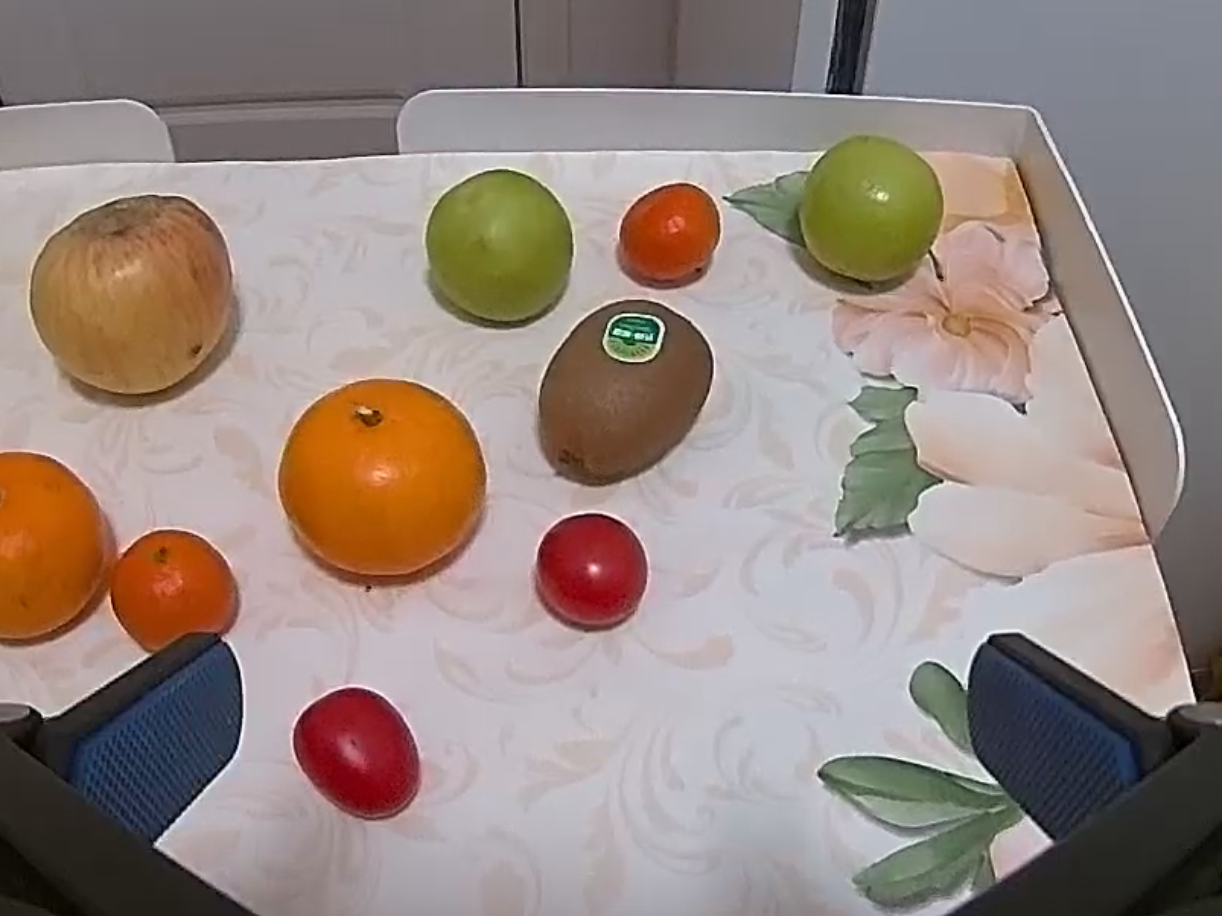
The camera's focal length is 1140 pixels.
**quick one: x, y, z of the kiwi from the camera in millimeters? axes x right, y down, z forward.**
(10, -3, 357)

